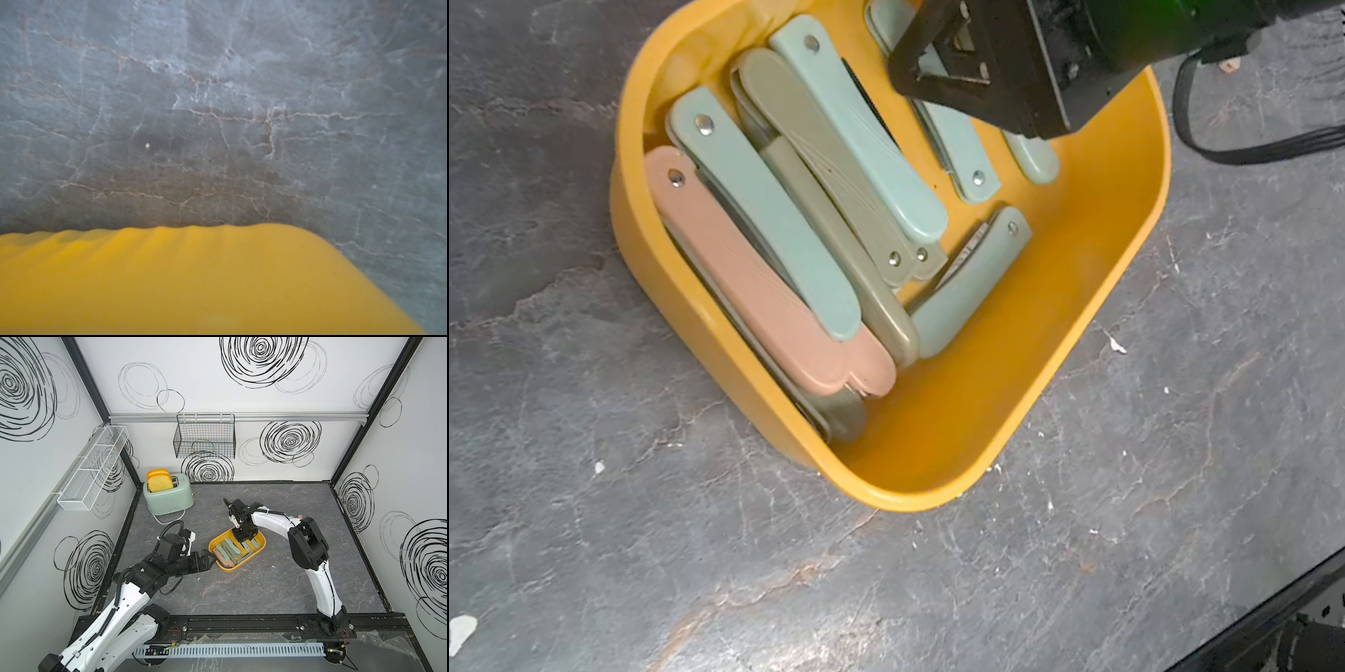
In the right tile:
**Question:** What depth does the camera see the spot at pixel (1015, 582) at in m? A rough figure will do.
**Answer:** Approx. 0.33m

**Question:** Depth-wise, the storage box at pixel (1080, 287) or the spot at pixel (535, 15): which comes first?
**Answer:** The spot at pixel (535, 15)

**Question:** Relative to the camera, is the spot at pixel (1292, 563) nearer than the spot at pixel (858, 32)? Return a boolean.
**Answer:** False

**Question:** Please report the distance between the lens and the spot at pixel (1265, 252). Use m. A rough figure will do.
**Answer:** Approx. 0.51m

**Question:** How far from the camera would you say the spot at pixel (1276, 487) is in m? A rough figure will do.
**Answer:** Approx. 0.49m

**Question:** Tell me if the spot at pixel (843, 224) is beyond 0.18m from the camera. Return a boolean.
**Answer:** True

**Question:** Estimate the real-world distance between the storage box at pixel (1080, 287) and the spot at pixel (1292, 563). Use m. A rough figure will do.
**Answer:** Approx. 0.36m

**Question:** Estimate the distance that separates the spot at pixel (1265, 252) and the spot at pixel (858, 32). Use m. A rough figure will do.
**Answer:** Approx. 0.38m

